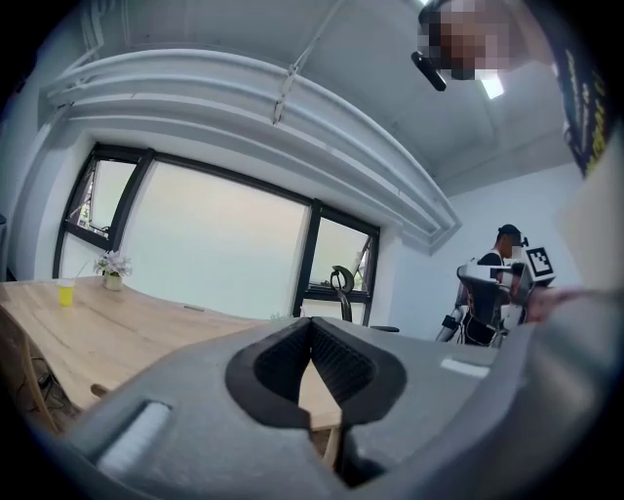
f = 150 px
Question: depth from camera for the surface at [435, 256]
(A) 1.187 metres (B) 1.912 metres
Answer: B

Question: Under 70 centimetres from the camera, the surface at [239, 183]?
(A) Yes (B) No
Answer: B

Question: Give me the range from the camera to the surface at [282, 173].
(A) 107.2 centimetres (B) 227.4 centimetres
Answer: A

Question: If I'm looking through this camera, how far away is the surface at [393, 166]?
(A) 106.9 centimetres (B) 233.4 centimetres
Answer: A

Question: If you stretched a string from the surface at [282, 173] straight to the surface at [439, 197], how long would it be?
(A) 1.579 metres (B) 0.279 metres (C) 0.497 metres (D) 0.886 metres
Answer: A

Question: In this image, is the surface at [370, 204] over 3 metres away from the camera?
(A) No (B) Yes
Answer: A

